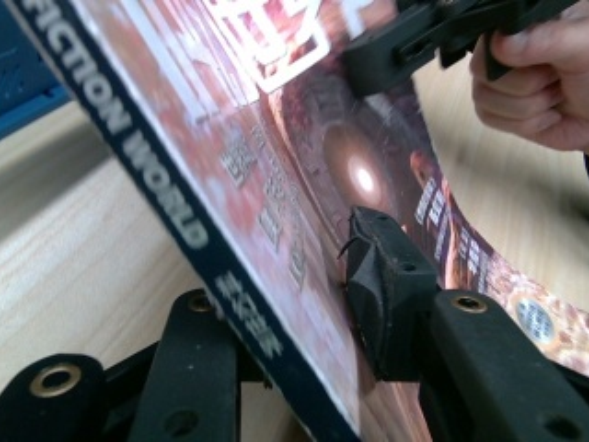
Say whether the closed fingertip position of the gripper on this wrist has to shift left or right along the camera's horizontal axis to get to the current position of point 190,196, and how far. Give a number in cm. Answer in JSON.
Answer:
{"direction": "left", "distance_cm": 2.2}

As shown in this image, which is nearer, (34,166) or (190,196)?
(190,196)

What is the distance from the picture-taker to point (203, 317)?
70 millimetres

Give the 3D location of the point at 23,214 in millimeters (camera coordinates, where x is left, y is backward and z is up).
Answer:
(109, -154, 3)

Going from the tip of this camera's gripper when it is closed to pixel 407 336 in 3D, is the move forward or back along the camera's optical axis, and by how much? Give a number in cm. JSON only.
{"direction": "back", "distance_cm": 3.4}

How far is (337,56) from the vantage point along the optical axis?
16.4 centimetres

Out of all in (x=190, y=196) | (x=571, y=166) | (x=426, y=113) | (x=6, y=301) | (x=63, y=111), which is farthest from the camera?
(x=571, y=166)

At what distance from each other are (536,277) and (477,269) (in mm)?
55

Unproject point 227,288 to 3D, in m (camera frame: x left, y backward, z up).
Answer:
(0.012, -0.070, -0.012)

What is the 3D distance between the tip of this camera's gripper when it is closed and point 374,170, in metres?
0.069

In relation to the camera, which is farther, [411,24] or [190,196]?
[411,24]

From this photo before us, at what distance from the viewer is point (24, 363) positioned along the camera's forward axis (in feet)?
0.418

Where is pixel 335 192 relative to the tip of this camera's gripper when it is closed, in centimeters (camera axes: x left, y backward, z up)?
(-1.0, -2.9, 1.8)

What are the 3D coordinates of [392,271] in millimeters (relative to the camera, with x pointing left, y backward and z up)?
(-19, -79, -10)

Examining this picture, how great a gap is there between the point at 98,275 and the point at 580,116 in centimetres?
25.0

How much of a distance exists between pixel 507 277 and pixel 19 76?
0.269 m

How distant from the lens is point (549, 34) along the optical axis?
174 mm

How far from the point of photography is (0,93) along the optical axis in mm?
162

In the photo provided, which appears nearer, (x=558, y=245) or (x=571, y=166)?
(x=558, y=245)

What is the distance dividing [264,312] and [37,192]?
0.139 m

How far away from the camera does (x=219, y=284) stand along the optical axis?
70 millimetres

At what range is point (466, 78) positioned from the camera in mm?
380

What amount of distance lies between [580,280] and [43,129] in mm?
325

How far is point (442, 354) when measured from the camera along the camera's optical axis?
66mm

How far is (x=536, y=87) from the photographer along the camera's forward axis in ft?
0.665

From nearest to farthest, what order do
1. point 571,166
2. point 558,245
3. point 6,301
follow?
point 6,301 → point 558,245 → point 571,166

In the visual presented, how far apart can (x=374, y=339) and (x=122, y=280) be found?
0.362 ft
